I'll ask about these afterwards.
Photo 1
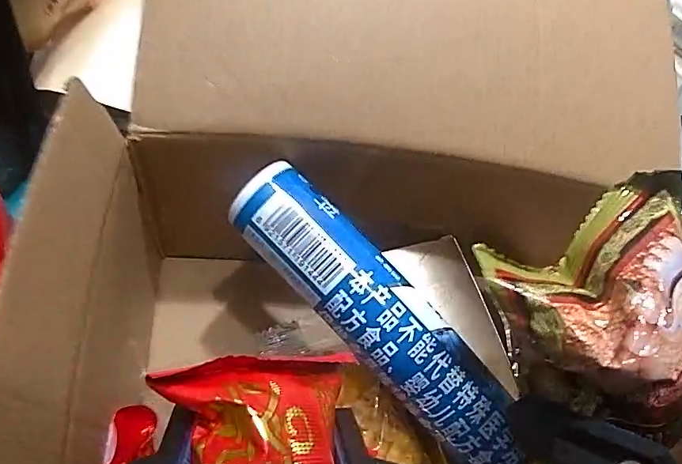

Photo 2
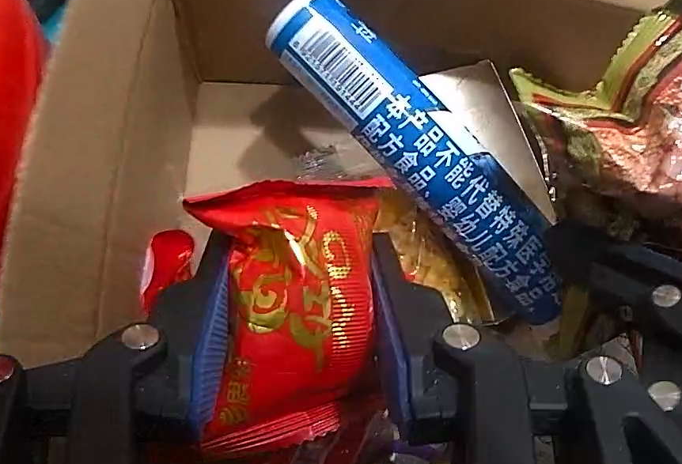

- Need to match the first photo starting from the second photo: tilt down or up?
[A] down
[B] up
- [B] up
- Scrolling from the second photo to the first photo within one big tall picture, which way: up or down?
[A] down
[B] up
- [B] up
